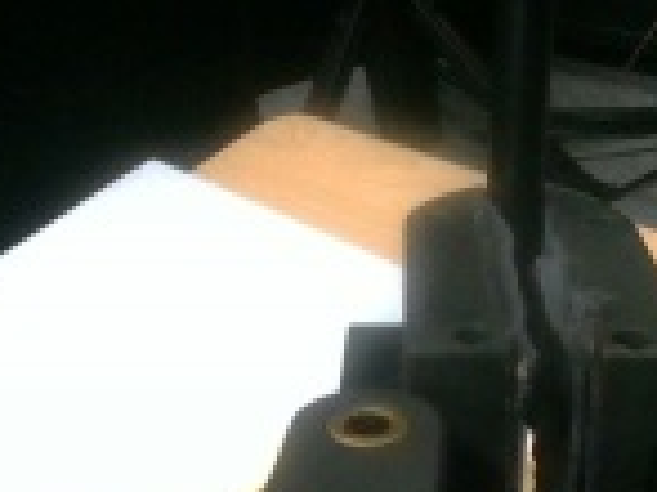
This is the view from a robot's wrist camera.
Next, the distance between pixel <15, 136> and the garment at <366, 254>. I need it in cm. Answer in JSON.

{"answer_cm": null}

distance the rod at <520, 51> and pixel <627, 73>
I need it in cm. Answer in JSON.

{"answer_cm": 168.7}

Tell me whether pixel <422, 458> is closer to the camera than pixel <189, 373>. Answer in JSON.

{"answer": true}

